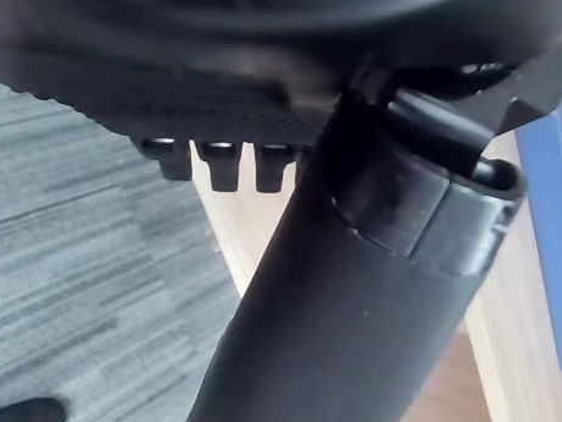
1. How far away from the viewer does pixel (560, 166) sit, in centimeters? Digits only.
34.5
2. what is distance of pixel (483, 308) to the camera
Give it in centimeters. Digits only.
32.4
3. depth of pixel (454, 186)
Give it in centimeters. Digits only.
4.5
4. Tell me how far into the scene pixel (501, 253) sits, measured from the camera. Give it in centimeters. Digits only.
34.7
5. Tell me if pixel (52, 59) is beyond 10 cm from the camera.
no
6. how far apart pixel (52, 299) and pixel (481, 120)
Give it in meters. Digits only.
0.610
